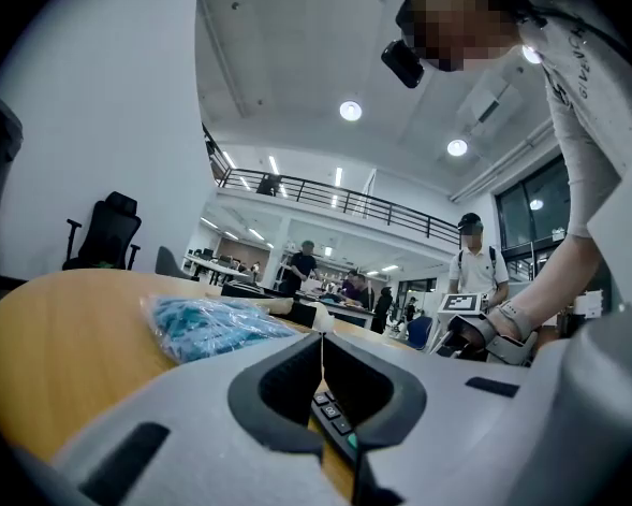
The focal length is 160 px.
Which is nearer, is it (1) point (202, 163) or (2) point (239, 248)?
(1) point (202, 163)

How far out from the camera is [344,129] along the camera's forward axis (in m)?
3.463

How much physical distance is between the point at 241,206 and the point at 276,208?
94.2 cm

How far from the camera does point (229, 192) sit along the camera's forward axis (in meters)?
3.877

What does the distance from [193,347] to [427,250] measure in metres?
4.781

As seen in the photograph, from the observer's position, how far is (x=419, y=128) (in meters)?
2.881

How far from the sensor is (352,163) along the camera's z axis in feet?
13.801

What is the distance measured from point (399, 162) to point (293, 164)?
3092 mm

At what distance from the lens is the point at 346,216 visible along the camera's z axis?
12.242 feet

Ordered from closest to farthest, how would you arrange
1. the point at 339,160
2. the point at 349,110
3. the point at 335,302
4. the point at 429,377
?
the point at 429,377, the point at 335,302, the point at 349,110, the point at 339,160

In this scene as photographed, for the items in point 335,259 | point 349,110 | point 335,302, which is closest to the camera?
point 335,302

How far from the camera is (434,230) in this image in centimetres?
388.8

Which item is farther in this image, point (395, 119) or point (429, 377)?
point (395, 119)

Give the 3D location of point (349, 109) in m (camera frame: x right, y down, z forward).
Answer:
(0.710, -3.202, 2.867)

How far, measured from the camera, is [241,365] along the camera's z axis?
0.061m

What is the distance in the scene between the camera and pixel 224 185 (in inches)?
161.54

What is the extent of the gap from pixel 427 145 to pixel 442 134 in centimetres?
47.3

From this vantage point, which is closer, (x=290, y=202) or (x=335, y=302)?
(x=335, y=302)

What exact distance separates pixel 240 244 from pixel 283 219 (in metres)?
3.102

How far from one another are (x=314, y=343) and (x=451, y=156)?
535.7cm

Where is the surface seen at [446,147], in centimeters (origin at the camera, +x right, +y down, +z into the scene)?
(329.5, -270.2, 298.9)

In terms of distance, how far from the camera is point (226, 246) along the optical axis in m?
6.031

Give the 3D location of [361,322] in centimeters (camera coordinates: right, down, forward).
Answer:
(47.9, 74.8, 161.2)
